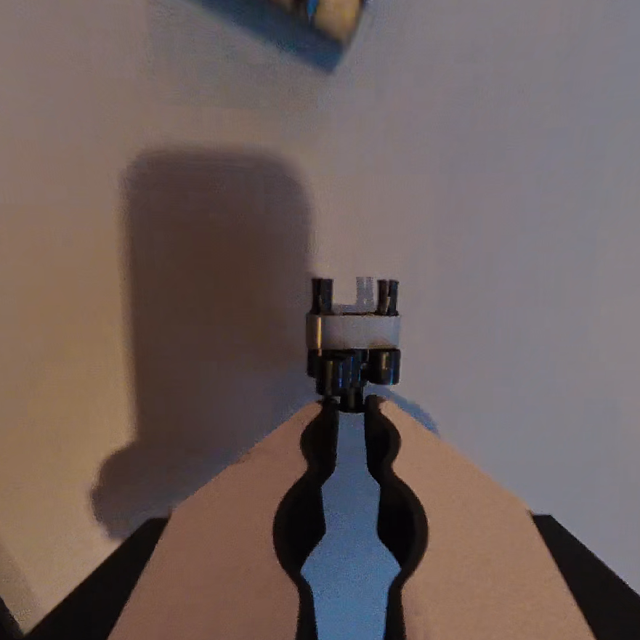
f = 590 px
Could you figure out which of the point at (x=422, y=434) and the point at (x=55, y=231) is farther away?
The point at (x=55, y=231).
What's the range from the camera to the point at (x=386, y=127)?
18.0 centimetres.
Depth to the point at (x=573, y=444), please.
17.5 centimetres.
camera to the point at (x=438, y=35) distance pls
18.6 centimetres.
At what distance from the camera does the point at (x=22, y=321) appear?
15.9 centimetres.
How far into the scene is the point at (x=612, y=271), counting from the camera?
18.5 centimetres.
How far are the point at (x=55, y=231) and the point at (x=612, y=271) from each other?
16.0 centimetres.
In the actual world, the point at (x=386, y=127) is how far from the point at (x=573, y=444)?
10.9 centimetres.
